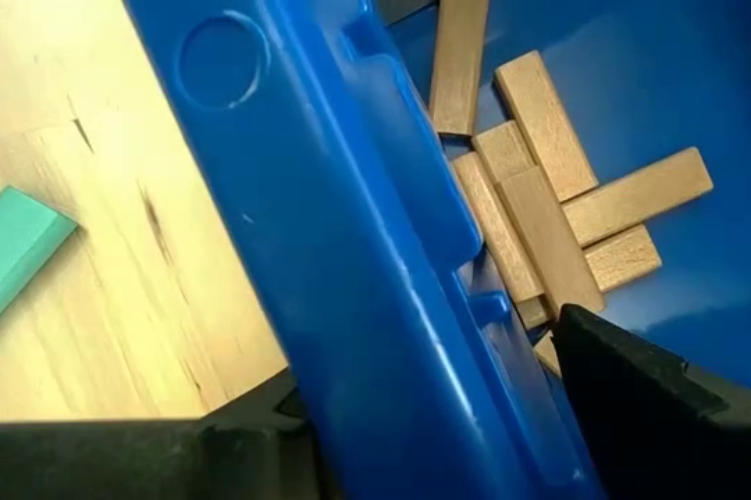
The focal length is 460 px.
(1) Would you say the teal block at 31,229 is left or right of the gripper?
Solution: Left.
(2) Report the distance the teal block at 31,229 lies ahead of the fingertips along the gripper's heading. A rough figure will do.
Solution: 0.07 m.
